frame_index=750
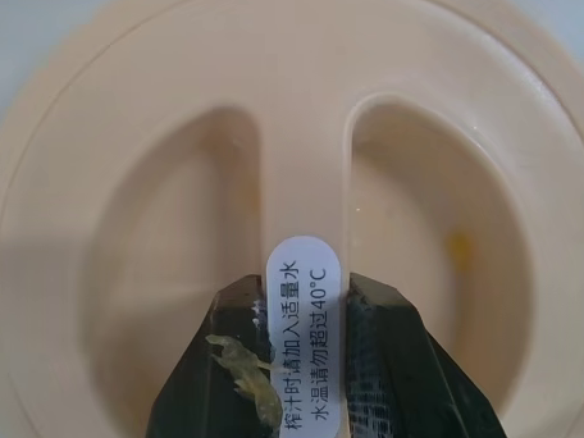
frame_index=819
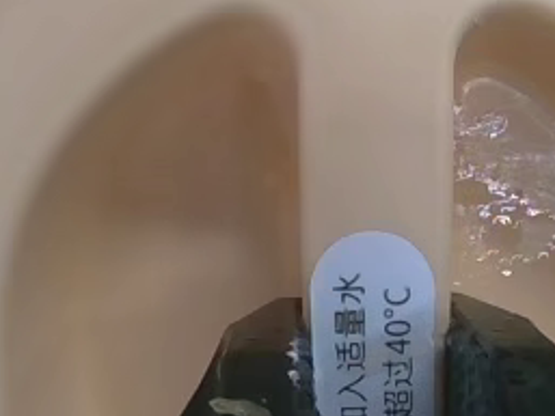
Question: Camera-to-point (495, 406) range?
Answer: approximately 7.4 cm

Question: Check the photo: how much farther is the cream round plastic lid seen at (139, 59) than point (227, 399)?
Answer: approximately 2.3 cm

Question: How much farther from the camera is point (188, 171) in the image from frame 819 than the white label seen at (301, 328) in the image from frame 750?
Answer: 2.3 cm

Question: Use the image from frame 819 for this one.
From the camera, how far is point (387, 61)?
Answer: approximately 9.2 cm

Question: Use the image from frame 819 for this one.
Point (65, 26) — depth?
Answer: approximately 9.7 cm

